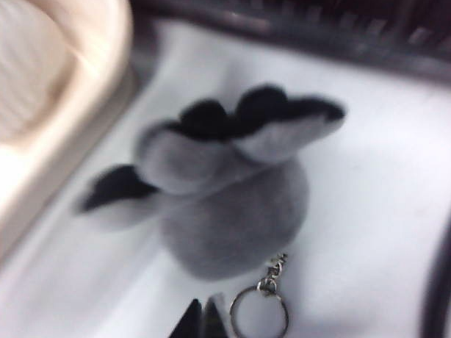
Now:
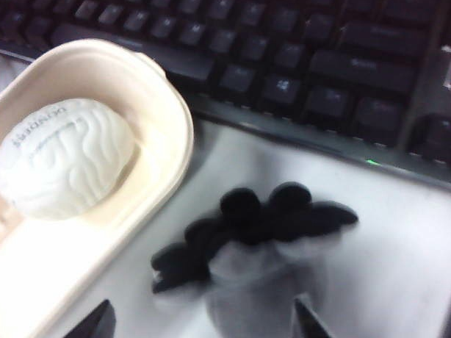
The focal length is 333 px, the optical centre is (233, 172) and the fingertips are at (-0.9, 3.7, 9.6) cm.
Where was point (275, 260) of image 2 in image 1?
[236, 164]
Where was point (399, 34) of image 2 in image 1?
out of view
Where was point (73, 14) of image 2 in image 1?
out of view
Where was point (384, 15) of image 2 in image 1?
out of view
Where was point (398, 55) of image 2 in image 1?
out of view
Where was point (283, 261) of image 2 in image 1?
[248, 166]
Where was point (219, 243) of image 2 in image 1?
[153, 135]
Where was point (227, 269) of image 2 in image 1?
[169, 173]
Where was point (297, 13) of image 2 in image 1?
out of view
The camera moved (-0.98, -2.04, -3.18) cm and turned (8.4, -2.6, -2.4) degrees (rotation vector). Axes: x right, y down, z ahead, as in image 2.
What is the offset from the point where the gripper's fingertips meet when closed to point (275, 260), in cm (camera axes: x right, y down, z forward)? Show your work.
Same point in image 1: (236, 164)
Lens distortion: small
Corrected for the turn = (236, 164) rotated by (-8.4, 2.6, 2.4) degrees = (251, 213)
Shift in y = 213 - 260 = -47 px
Pixels from centre = 213 - 172 = 41 px
Depth = (focal length · move down - pixels from centre · move ahead) / shift = (333 · (-2.04) - 41 · (-3.18)) / (-47) = (-679.32 - (-130.38)) / (-47) = -548.94 / (-47) = 11.7 cm
Right of the camera = (x - centre x) · depth / focal length = (275 - 233) · 11.7 / 333 = 1.5 cm
Down from the camera = (y - centre y) · depth / focal length = (260 - 172) · 11.7 / 333 = 3.1 cm
From the fingertips = (right, down, depth) - fingertips = (1.5, 3.1, 11.7) - (-0.9, 3.7, 9.6) = (2.4, -0.6, 2.1) cm
Between the fingers? no
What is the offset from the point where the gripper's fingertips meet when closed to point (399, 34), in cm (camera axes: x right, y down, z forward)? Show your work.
Same point in image 1: out of view, so can't triangulate
Estimated depth ≈ 15.9 cm
Right of the camera = (x - centre x) · depth / focal length = (399 - 233) · 15.9 / 333 = 7.9 cm
Down from the camera = (y - centre y) · depth / focal length = (34 - 172) · 15.9 / 333 = -6.6 cm
From the fingertips = (right, down, depth) - fingertips = (7.9, -6.6, 15.9) - (-0.9, 3.7, 9.6) = (8.8, -10.3, 6.3) cm
Between the fingers? no
